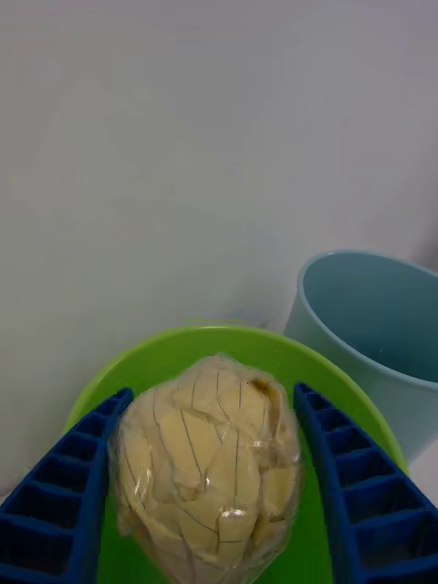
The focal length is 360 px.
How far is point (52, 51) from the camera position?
0.643 ft

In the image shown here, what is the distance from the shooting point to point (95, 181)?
0.817ft

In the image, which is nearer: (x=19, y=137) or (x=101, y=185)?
(x=19, y=137)

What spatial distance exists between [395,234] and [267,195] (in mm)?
367

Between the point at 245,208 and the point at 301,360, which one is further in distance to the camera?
the point at 245,208

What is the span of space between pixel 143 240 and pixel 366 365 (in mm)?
196

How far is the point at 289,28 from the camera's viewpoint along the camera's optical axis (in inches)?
11.06

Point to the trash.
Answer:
(210, 462)

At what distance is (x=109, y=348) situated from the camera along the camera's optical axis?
342 mm

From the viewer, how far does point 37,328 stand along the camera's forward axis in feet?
0.928

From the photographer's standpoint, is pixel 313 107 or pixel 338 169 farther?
pixel 338 169

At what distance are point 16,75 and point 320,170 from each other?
1.012ft

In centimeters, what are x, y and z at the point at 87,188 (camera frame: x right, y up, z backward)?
(-9.1, 7.3, -24.9)

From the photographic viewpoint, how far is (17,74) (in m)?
0.192

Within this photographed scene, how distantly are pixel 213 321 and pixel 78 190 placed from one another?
0.750 ft

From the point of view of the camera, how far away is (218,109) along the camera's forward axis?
0.280 meters

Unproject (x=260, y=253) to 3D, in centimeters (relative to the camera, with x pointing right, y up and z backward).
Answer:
(4.9, 4.7, -41.3)

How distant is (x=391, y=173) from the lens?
509 millimetres
